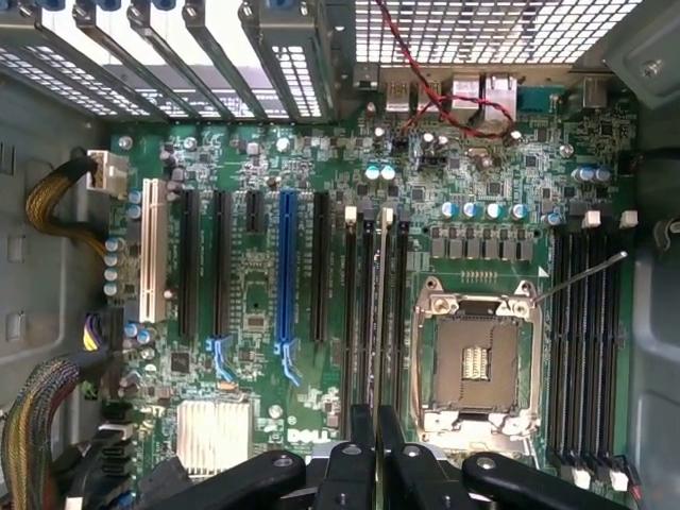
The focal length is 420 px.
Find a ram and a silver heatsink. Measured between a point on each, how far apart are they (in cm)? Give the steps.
Ram: at (380, 319), depth ≈ 25.2 cm
Silver heatsink: at (215, 436), depth ≈ 25.3 cm
Difference across the image ≈ 12.4 cm
Depth difference = 25.3 - 25.2 = 0.1 cm
Distance = √(difference across the image² + depth difference²) = √(12.4² + 0.1²) = 12.4 cm
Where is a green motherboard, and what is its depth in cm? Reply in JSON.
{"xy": [254, 288], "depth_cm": 26.1}
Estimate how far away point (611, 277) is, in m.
0.244
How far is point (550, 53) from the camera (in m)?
0.202
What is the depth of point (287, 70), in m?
0.184
